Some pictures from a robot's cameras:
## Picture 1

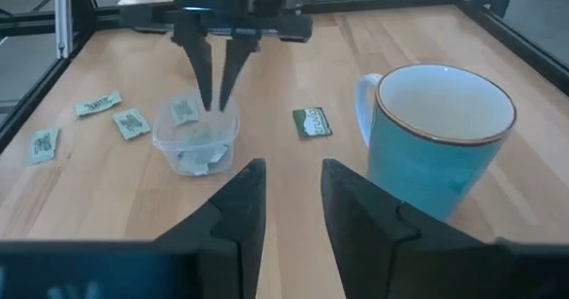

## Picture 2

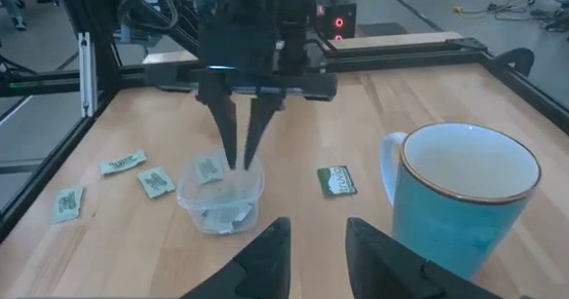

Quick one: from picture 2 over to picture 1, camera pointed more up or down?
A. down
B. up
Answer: A
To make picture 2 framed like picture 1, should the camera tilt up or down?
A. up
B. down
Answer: B
